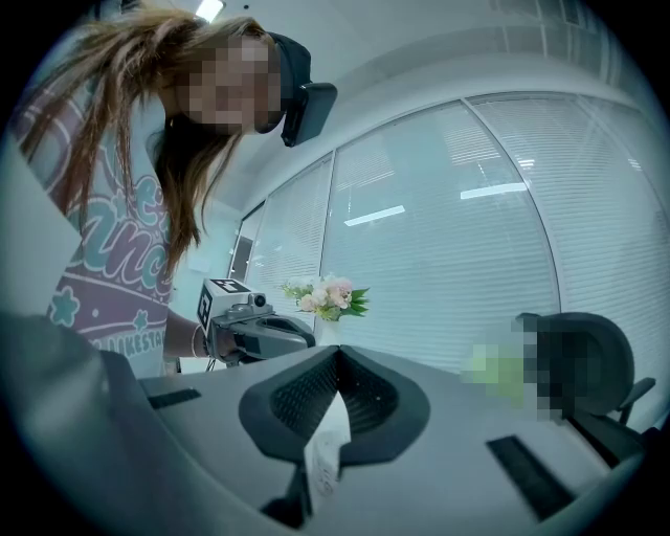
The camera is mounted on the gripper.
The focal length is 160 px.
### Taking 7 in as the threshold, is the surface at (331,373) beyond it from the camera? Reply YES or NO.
NO.

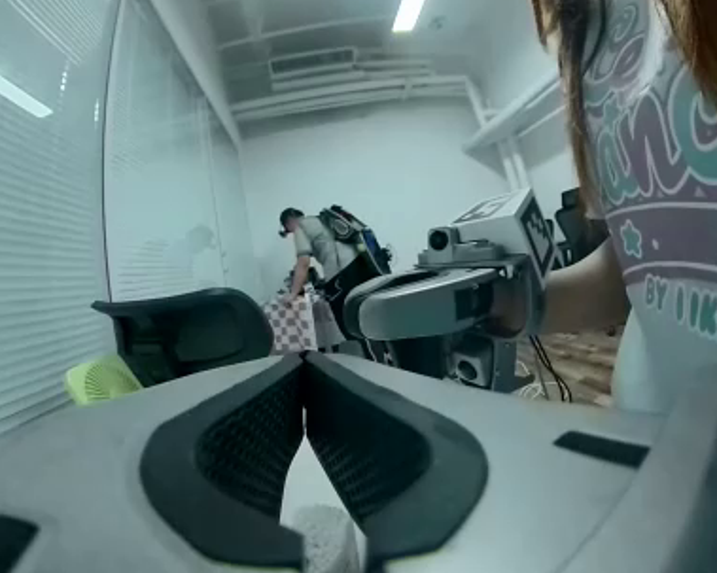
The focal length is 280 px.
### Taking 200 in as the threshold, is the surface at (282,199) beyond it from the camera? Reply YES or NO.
NO.

